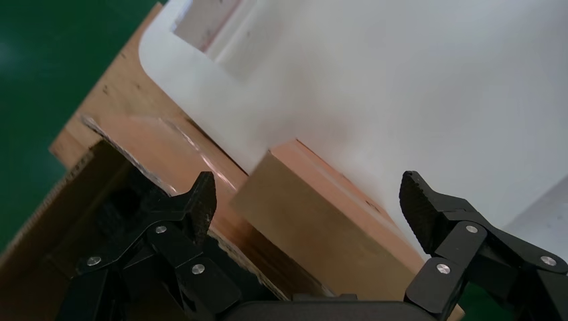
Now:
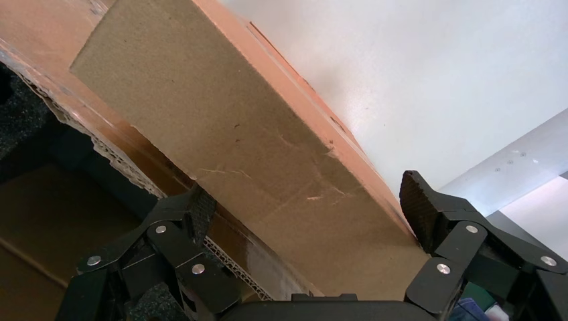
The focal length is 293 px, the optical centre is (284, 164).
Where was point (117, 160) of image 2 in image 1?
[231, 251]
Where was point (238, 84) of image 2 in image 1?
[305, 206]
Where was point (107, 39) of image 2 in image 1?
[240, 192]
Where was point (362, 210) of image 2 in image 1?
[386, 270]
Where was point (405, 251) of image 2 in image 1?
hidden
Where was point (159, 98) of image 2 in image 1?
[265, 216]
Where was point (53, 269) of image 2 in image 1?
out of view
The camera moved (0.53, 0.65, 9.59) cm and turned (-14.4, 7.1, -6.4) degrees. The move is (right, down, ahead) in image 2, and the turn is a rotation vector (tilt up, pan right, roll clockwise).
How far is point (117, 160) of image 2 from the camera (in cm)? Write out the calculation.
In image 1: (231, 251)
Lens distortion: small
With the camera's turn undone = (231, 251) rotated by (14.4, -7.1, 6.4) degrees = (190, 168)
Parallax in x = 190 − 117 = 73 px
Pixels from centre = 190 − 284 = -94 px
Depth = (focal length × move right − pixels from centre × move ahead) ÷ parallax = (293 × 0.53 − (-94) × 9.59) ÷ 73 = (155.29 − (-901.46)) ÷ 73 = 1056.75 ÷ 73 = 14.5 cm
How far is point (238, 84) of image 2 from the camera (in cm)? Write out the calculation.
In image 1: (305, 206)
Lens distortion: small
With the camera's turn undone = (305, 206) rotated by (14.4, -7.1, 6.4) degrees = (268, 132)
Parallax in y = 132 − 84 = 48 px
Pixels from centre = 132 − 164 = -32 px
Depth = (focal length × move down − pixels from centre × move ahead) ÷ parallax = (293 × 0.65 − (-32) × 9.59) ÷ 48 = (190.45 − (-306.88)) ÷ 48 = 497.33 ÷ 48 = 10.4 cm
